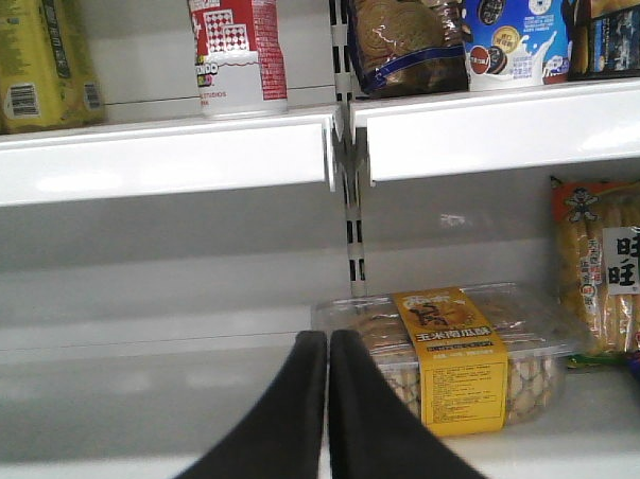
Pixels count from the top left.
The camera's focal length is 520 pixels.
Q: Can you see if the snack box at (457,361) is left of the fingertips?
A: no
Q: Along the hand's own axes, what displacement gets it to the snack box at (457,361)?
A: 10.7 centimetres to the right, 17.9 centimetres down and 26.0 centimetres forward
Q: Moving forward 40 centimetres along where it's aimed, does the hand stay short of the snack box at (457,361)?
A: no
